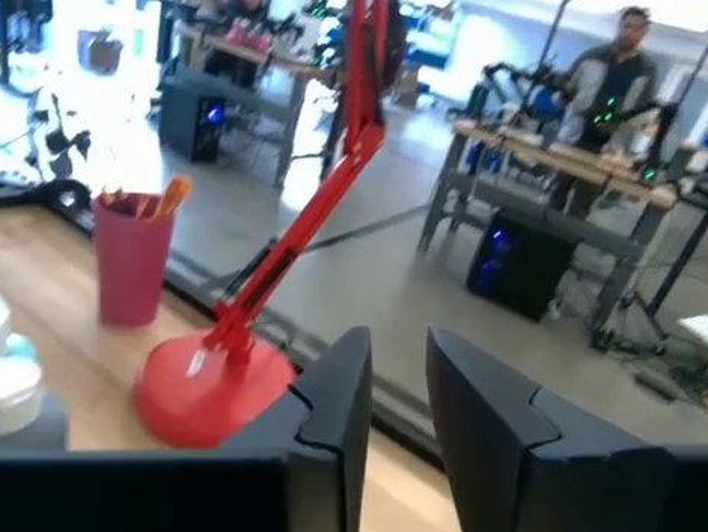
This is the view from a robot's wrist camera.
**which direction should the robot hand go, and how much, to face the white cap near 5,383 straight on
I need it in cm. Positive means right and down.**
-16.5, 6.6

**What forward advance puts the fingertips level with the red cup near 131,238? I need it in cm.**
35.3

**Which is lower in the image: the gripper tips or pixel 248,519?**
pixel 248,519

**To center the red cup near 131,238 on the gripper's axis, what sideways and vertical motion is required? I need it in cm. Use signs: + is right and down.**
-23.3, 8.5

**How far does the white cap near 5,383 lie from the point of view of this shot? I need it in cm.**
21.0

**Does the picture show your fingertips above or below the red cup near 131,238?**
below

